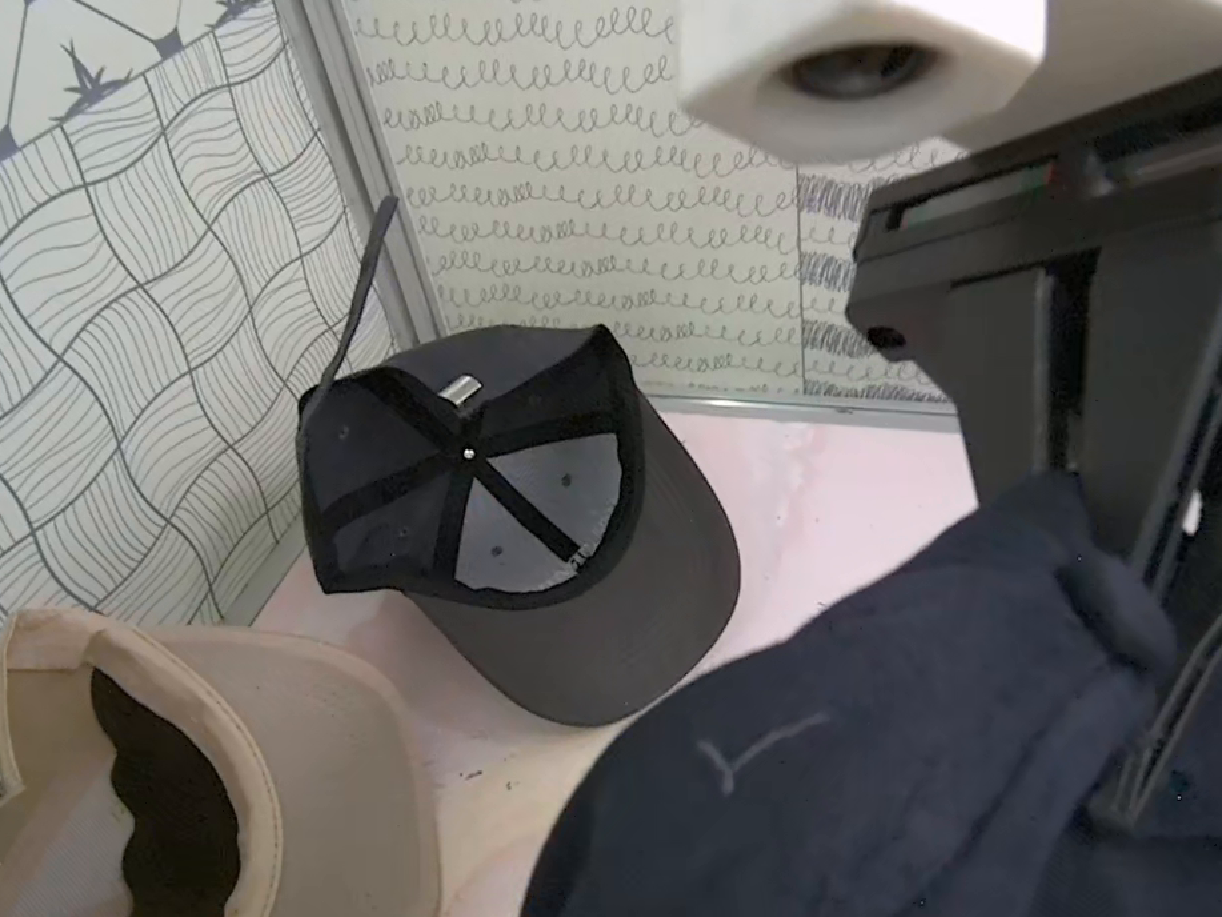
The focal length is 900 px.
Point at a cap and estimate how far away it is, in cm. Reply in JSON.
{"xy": [503, 487], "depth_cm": 61.8}
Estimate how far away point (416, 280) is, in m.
0.77
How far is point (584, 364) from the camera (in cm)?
54.5
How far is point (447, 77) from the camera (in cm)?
65.0
